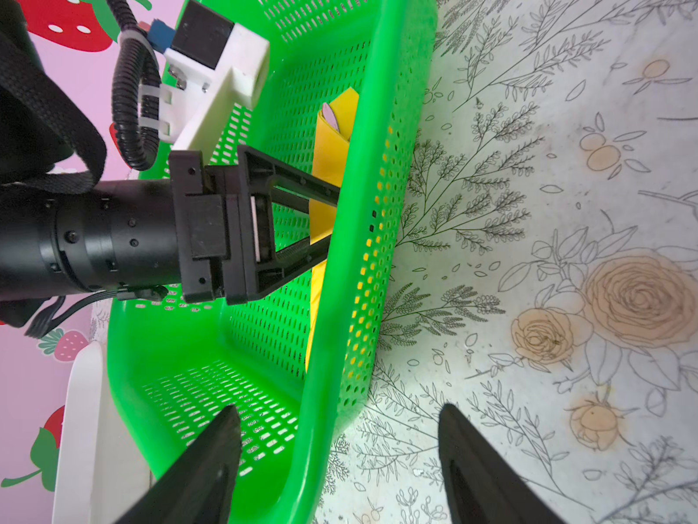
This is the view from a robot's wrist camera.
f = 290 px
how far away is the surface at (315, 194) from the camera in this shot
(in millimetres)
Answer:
161
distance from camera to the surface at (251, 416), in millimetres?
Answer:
215
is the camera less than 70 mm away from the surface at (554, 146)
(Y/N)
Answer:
N
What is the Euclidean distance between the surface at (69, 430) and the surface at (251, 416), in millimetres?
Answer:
418
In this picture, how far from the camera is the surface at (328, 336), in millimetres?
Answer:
126
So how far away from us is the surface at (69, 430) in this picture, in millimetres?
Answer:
421
